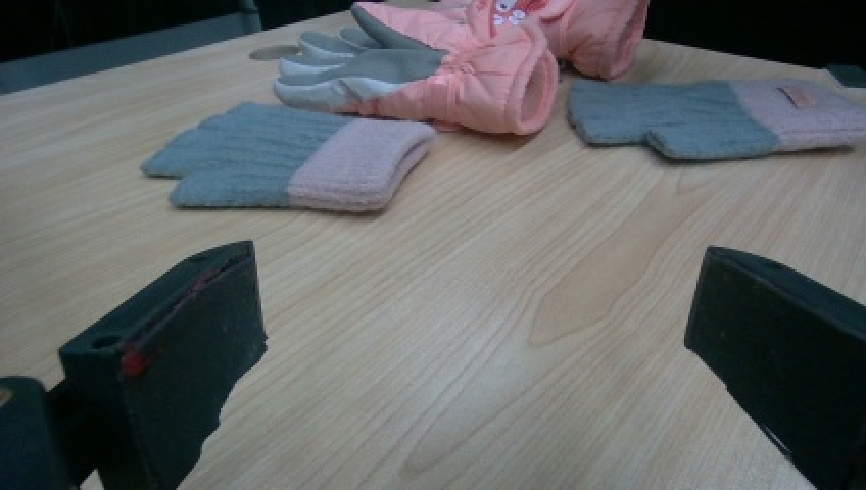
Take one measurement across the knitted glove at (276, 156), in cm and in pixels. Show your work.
Physical size ≈ 15.5 cm
Edge pixels: (160, 152), (418, 161)
Size in the image = √((418 − 160)² + (161 − 152)²) = 258 px
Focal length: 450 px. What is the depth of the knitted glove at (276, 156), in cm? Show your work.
Depth = focal length × physical size / size in the image = 450 × 15.5 / 258 = 27.0 cm
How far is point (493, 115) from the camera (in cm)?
25.1
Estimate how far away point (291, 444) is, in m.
0.131
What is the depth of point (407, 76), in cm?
27.8
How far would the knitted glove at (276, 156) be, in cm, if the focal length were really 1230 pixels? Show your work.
Depth = focal length × physical size / size in the image = 1230 × 15.5 / 258 = 73.9 cm
